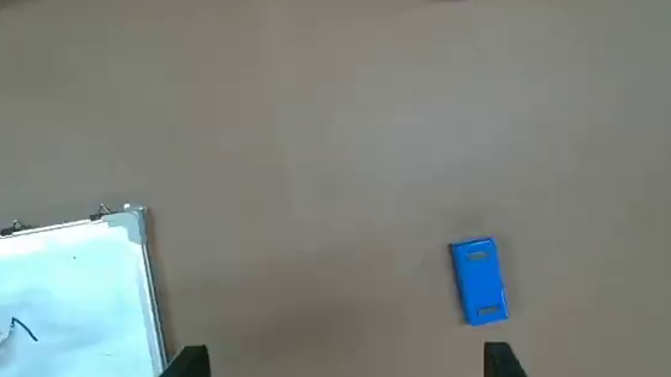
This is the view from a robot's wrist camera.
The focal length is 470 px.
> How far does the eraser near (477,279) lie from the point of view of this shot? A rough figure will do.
60 centimeters
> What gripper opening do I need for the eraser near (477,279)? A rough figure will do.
6 centimeters
